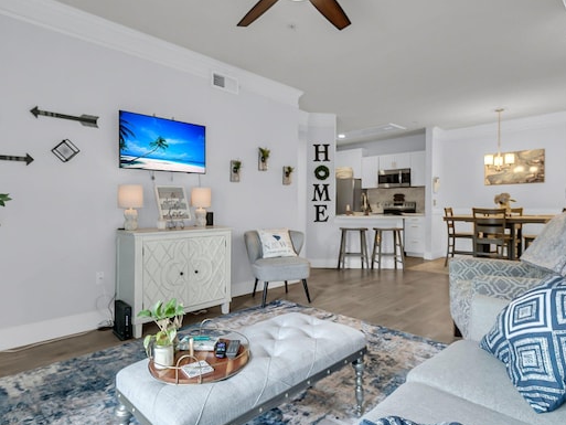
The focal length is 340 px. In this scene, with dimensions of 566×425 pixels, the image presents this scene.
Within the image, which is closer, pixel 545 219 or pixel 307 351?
pixel 307 351

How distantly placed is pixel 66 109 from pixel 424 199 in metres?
7.12

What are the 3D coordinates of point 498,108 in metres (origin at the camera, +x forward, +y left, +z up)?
(5.90, -3.58, 1.73)

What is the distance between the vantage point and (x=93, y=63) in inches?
115

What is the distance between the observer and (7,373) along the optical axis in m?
2.08

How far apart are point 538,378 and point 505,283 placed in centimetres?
121

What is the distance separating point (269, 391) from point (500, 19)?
3612 millimetres

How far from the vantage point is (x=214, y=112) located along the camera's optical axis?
151 inches

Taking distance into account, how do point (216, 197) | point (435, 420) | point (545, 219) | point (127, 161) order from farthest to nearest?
point (545, 219) → point (216, 197) → point (127, 161) → point (435, 420)

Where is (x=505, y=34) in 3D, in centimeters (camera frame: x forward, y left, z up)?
(343, -215, 172)

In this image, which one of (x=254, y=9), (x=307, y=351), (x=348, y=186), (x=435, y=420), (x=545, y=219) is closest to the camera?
(x=435, y=420)

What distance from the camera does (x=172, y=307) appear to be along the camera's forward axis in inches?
54.5

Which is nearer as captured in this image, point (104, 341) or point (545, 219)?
point (104, 341)

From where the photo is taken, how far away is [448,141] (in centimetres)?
753

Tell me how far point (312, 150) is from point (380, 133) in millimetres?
2290

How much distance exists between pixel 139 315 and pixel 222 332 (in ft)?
1.51

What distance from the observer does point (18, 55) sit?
8.24 ft

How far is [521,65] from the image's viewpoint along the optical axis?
4.17m

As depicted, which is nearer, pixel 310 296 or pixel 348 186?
pixel 310 296

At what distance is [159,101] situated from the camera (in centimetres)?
337

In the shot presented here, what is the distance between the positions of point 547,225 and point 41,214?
12.8 feet

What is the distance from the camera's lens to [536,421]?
1060 millimetres

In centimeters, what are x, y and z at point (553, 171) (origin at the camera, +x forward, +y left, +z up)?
(637, -482, 73)
